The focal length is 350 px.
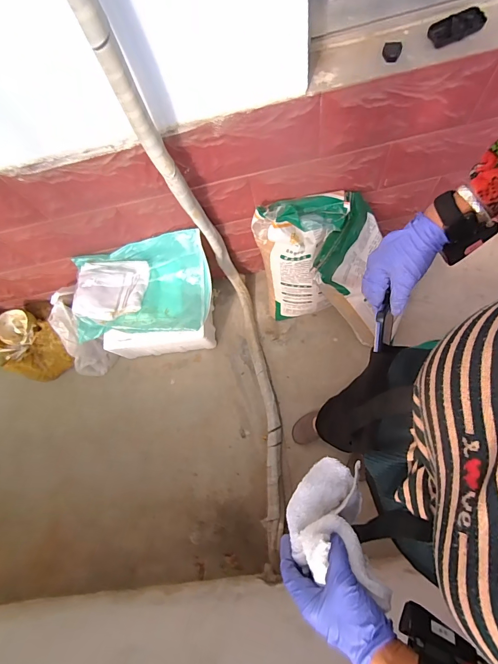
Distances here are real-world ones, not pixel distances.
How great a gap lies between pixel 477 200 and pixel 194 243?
874mm

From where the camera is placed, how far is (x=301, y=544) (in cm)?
41.7

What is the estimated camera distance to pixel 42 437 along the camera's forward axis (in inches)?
58.62

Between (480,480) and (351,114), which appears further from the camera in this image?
(351,114)

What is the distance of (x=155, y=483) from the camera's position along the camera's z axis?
54.29 inches

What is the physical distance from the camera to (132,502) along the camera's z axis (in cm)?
136.3

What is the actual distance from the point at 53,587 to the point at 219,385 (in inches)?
36.66

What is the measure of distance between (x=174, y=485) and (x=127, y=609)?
39.1 cm

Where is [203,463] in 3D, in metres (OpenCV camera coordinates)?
(-0.178, 0.520, 1.362)

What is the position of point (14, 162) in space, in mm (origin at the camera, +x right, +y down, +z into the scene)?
(-544, -393, 827)

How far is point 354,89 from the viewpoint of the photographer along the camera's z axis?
0.776 meters

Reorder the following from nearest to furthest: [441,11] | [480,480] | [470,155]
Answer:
1. [480,480]
2. [441,11]
3. [470,155]

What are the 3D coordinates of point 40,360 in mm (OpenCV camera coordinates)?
(-842, 117, 1422)

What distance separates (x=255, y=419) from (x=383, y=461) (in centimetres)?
100.5

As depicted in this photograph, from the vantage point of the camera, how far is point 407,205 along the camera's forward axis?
3.965 ft

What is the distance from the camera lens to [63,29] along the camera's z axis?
0.609 metres

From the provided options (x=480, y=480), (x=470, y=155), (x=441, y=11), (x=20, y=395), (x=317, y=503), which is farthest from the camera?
(x=20, y=395)

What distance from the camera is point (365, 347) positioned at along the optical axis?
1367 mm

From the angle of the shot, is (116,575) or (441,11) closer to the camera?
(441,11)

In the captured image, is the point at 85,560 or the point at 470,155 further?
the point at 85,560

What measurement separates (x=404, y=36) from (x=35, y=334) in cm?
148.6

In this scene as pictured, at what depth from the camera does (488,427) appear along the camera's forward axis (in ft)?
0.750

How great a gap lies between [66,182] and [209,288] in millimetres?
509
